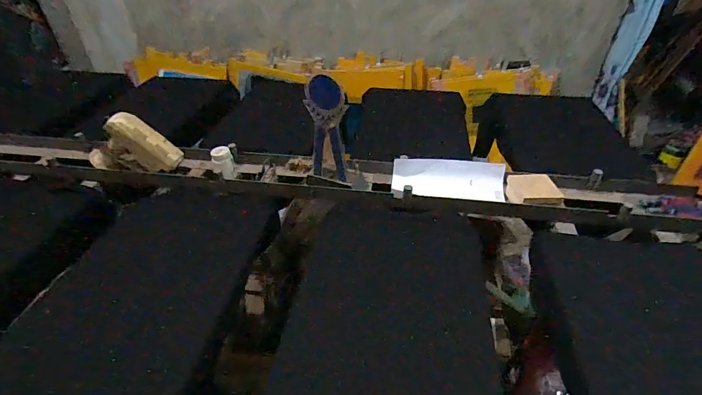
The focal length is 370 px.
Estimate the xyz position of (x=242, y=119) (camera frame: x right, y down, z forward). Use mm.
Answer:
(-521, -374, 1760)

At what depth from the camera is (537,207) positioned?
1007mm

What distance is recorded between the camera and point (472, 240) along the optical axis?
1078 mm

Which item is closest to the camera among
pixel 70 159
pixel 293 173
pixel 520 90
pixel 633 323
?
pixel 633 323

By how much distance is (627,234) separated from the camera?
91.8cm

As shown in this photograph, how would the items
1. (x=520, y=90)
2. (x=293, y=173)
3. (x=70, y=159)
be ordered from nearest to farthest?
1. (x=293, y=173)
2. (x=70, y=159)
3. (x=520, y=90)

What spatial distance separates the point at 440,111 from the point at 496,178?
62.0 cm

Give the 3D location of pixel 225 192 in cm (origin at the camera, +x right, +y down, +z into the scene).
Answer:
(-38.6, -1.7, 113.4)

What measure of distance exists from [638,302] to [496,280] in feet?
1.076

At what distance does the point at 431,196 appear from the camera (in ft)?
3.601

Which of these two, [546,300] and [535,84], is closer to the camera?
[546,300]

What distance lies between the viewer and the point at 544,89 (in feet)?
7.052

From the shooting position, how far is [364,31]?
7.861 feet

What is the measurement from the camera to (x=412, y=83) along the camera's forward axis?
7.596 ft

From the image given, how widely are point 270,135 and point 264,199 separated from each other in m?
0.761

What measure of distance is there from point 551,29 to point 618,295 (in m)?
1.875

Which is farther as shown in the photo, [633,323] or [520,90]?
[520,90]

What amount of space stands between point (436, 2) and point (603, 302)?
2.050 meters

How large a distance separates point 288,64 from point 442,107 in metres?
1.198

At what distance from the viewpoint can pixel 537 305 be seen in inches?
39.00

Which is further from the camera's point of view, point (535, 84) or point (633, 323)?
point (535, 84)

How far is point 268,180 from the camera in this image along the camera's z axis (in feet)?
3.879

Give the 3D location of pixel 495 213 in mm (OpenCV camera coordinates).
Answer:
(418, 45, 1055)
